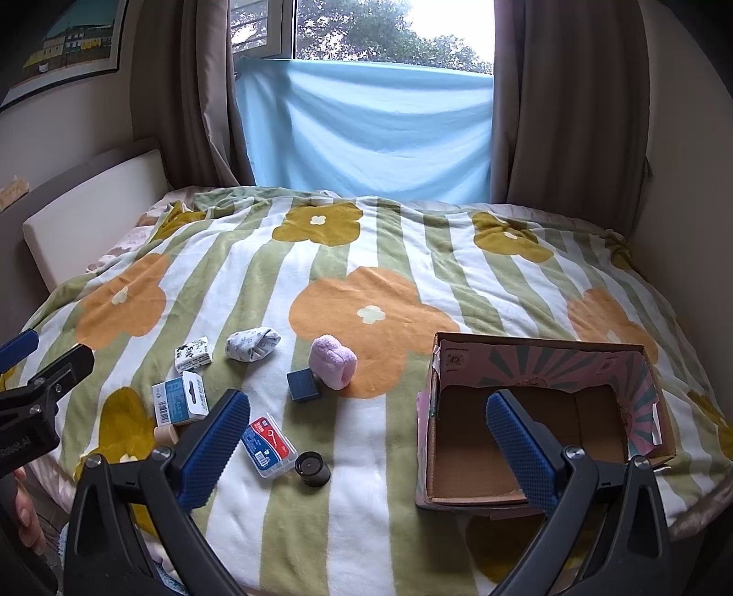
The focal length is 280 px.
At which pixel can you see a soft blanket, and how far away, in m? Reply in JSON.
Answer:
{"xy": [321, 284], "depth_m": 0.533}

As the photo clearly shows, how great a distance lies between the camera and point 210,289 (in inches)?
19.69

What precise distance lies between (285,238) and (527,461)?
723 mm

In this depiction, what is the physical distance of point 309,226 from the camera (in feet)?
2.439

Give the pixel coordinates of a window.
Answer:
[390, 27]

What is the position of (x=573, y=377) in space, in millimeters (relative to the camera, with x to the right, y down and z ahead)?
(271, 83, 289)

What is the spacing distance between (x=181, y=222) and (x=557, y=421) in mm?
979

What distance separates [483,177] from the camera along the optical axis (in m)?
1.037

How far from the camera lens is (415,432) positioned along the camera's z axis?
32.7 centimetres

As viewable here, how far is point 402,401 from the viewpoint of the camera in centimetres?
35.9

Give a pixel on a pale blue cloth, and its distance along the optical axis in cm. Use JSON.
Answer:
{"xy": [366, 133], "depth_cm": 99.0}

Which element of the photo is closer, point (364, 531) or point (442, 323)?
point (364, 531)

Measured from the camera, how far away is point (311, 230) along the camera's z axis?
72.6 cm

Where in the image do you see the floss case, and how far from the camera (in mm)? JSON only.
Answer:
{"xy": [268, 443], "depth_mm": 298}

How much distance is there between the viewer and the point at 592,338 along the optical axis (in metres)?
0.428

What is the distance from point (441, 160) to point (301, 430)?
1124 mm

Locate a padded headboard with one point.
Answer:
(91, 215)

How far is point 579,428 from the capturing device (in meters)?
0.279

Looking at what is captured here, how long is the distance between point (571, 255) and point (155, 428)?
1071 mm

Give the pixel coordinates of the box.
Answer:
(641,366)

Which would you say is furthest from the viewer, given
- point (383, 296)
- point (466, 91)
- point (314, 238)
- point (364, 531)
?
point (466, 91)

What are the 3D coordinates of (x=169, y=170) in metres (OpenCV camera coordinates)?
(-0.862, -0.628, 0.894)

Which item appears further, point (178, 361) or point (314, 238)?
point (314, 238)
